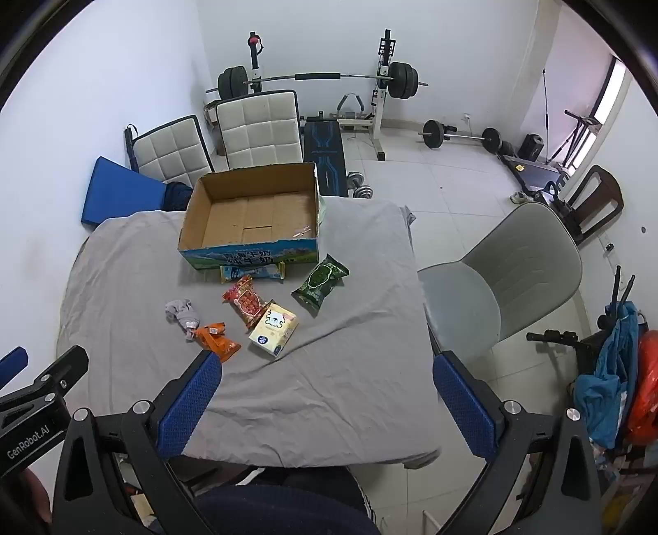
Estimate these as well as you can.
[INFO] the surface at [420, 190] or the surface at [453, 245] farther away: The surface at [420, 190]
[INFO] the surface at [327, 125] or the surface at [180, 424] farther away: The surface at [327, 125]
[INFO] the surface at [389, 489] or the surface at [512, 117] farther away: The surface at [512, 117]
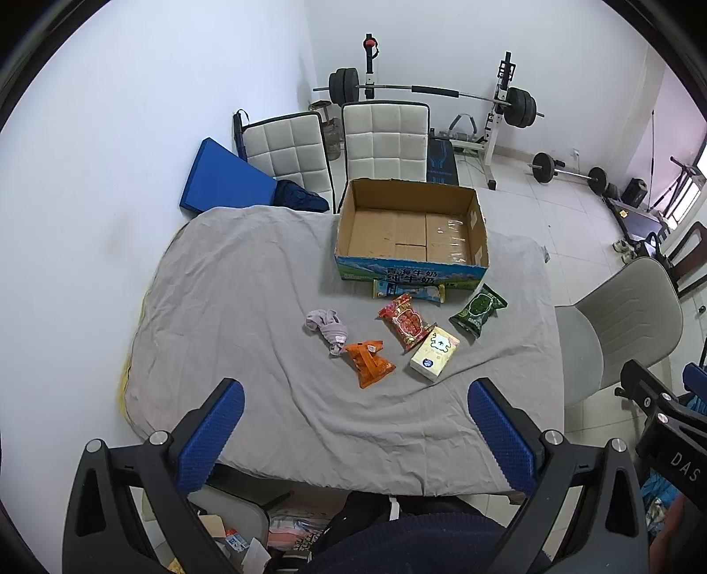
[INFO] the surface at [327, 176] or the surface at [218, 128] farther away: The surface at [327, 176]
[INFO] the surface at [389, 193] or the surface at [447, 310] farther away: The surface at [389, 193]
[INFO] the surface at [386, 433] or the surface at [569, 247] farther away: The surface at [569, 247]
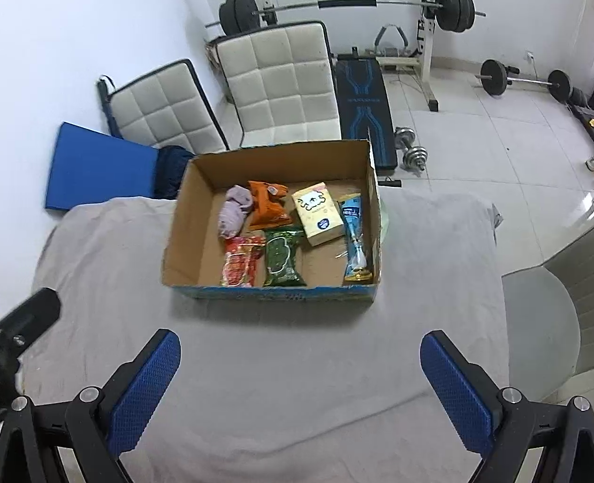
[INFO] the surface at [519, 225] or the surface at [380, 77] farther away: The surface at [380, 77]
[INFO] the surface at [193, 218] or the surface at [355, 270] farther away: The surface at [193, 218]
